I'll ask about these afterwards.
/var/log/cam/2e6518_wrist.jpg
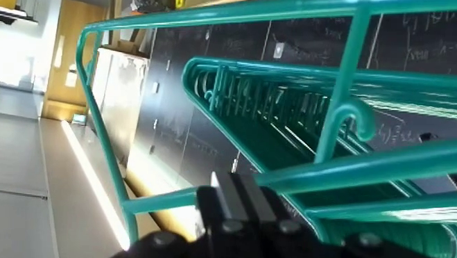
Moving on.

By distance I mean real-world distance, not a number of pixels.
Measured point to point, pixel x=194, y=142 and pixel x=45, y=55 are 4.36 meters apart.
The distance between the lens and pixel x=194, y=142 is 4.11 meters.
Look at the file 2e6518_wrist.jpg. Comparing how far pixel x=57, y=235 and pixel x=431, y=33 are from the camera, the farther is pixel x=57, y=235.
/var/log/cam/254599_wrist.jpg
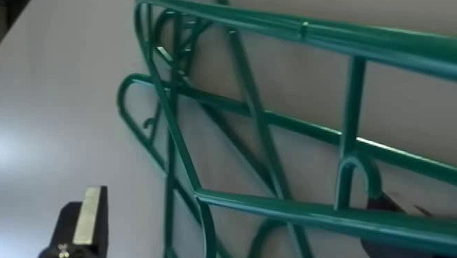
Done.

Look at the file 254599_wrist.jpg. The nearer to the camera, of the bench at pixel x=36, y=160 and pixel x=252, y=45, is pixel x=252, y=45.
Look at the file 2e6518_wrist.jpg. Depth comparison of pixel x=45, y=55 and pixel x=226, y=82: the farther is pixel x=45, y=55.
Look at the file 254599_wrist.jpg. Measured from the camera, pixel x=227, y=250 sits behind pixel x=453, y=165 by 0.09 meters.
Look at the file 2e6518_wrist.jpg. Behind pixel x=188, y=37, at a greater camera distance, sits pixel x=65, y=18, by 2.61 meters.
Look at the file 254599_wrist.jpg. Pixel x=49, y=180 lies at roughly 0.58 meters from the camera.
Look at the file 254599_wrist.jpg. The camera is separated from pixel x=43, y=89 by 0.62 meters.
